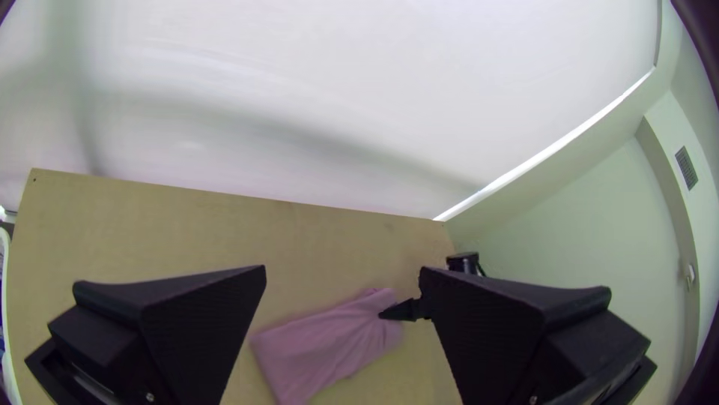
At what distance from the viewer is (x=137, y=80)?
0.892 feet

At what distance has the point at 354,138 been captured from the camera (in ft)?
1.801

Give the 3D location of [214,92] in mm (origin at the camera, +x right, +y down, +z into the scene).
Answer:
(-206, -187, 355)

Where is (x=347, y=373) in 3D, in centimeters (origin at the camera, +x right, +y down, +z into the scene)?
(1.1, 32.1, 42.8)

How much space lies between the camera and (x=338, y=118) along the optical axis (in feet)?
1.596

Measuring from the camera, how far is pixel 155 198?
0.379 metres

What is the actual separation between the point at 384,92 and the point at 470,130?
30.5cm

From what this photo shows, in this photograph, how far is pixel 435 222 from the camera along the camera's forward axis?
86.5 cm

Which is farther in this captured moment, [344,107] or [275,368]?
[344,107]

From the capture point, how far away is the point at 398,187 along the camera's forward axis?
2.662 ft

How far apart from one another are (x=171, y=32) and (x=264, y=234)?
15.40 inches

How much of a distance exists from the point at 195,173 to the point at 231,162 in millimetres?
95

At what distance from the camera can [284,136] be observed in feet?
1.624

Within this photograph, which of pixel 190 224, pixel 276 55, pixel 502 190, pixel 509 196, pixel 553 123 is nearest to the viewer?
pixel 276 55

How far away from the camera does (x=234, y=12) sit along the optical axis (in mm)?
244

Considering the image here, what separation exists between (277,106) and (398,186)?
19.53 inches

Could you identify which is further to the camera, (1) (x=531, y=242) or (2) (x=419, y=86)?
(1) (x=531, y=242)

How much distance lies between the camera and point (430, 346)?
579 millimetres

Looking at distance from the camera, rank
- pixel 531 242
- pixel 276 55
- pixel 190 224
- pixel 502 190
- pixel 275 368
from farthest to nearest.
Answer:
pixel 531 242 → pixel 502 190 → pixel 190 224 → pixel 275 368 → pixel 276 55

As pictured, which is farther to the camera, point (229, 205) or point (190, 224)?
point (229, 205)

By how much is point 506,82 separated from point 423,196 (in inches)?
21.35

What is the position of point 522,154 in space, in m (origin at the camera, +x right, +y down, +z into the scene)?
(0.691, -0.201, 0.797)

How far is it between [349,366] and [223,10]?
2.046 ft
